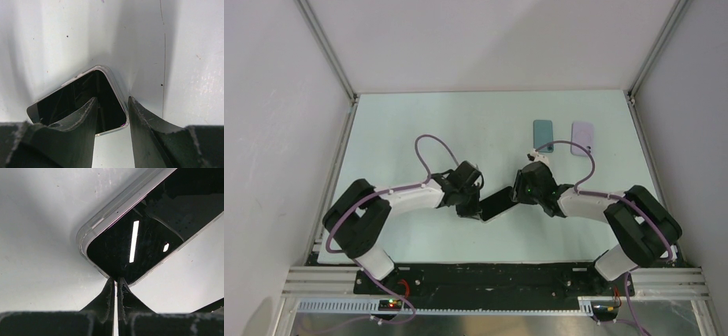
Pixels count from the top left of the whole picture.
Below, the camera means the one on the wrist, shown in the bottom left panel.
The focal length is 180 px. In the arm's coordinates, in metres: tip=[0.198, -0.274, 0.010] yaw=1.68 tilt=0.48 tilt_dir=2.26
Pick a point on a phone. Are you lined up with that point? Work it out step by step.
Phone: at (126, 250)
Where the gripper would land: (113, 275)
Offset right in the picture: about 0.008 m
Offset up in the picture: about 0.029 m
Picture right, in the arm's axes = (cos(yaw), sin(yaw)) = (cos(1.68), sin(1.68)) = (-0.109, 0.994)
Picture up, in the arm's axes = (-sin(yaw), cos(yaw)) = (-0.994, -0.109)
Move = offset right * picture right + offset up * picture up = 0.008 * (-0.109, 0.994) + 0.029 * (-0.994, -0.109) = (-0.030, 0.005) m
Target = tip + move = (0.198, -0.274) + (-0.030, 0.005) = (0.168, -0.269) m
Length of the move = sqrt((-0.030)^2 + 0.005^2) = 0.030 m
Lined up (within 0.02 m)? 0.030 >= 0.02, so no
